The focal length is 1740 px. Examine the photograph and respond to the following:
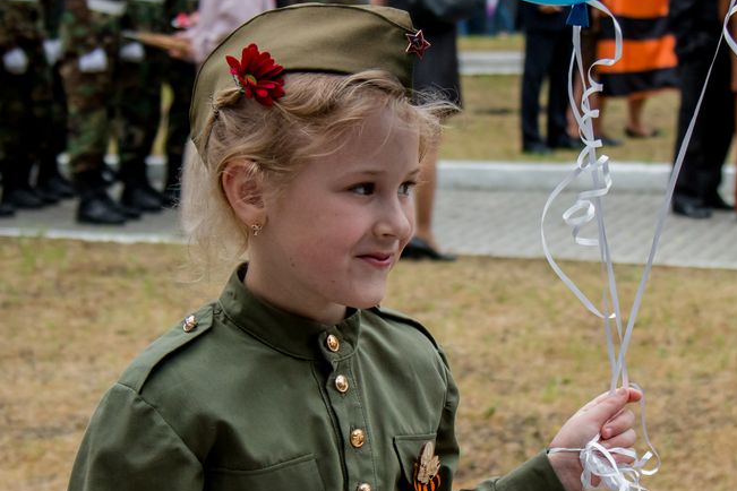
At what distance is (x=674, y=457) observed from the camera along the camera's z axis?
5.90 m

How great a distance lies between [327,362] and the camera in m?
2.15

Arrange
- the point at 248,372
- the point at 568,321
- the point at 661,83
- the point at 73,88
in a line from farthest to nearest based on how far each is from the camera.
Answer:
the point at 661,83
the point at 73,88
the point at 568,321
the point at 248,372

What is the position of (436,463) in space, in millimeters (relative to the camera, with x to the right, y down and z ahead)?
(89, 287, 2286)

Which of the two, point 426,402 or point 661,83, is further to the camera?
point 661,83

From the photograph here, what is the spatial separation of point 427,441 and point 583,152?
1.64 feet

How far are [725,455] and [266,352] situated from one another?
404 centimetres

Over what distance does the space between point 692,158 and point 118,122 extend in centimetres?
367

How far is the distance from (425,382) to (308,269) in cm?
32

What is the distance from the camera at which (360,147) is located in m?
2.10

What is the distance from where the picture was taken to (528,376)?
692 cm

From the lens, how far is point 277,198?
6.95 feet

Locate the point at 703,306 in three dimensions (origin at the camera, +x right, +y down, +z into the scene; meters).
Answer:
(1.56, 0.28, 8.11)

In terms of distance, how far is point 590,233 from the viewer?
8.51 metres

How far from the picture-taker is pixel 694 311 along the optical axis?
8.00m

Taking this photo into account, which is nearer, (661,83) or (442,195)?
(442,195)

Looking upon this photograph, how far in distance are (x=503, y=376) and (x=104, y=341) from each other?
73.7 inches

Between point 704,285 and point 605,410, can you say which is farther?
point 704,285

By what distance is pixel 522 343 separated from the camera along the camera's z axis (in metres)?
7.45

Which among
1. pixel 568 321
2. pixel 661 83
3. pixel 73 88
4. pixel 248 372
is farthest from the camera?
pixel 661 83

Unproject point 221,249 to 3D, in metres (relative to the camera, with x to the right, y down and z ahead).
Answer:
(-0.19, 0.01, 2.21)

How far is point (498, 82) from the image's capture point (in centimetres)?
1973

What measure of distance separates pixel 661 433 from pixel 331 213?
14.0 feet
